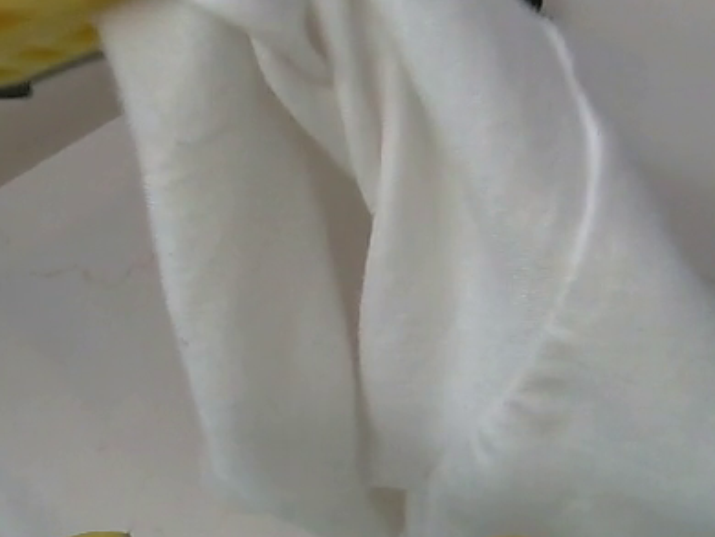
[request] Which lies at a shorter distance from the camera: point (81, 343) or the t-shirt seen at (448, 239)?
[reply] The t-shirt seen at (448, 239)
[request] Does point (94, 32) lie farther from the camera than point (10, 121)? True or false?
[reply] False
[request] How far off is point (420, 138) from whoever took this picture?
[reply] Roughly 4.2 inches
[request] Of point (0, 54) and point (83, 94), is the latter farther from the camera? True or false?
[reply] True
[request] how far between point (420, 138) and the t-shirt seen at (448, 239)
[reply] Roughly 0.7 inches
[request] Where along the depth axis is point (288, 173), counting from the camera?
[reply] Roughly 4.2 inches
